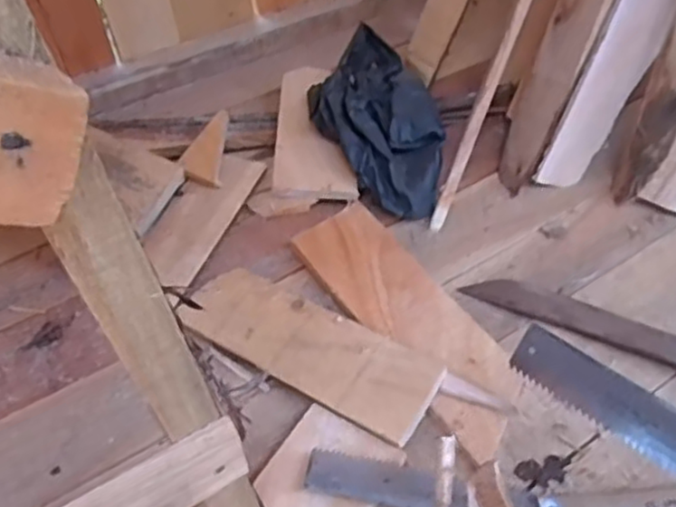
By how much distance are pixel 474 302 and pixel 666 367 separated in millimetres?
189

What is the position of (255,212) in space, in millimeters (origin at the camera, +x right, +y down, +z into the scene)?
(-92, -46, 780)

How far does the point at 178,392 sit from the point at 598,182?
0.638m

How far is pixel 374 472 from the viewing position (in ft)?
1.857

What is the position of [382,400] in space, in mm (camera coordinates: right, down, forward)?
(38, 127, 605)

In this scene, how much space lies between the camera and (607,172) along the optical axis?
845mm

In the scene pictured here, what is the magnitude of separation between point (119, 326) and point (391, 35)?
0.877 metres

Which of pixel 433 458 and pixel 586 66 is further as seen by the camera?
pixel 586 66

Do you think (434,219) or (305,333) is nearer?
(305,333)

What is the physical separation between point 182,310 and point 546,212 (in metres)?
0.426

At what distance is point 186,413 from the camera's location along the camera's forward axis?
0.387 metres

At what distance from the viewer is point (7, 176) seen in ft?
0.723

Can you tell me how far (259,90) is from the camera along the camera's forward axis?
0.986m

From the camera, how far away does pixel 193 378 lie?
0.374 metres

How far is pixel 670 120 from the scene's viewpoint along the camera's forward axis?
0.753 m

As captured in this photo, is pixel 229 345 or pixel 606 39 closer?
pixel 229 345

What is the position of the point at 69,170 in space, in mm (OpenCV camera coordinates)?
(-89, -28, 232)

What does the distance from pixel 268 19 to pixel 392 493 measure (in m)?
0.705

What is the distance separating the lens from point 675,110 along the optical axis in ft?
2.449

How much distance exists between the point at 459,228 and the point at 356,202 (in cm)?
12.0

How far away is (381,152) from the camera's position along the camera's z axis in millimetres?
760
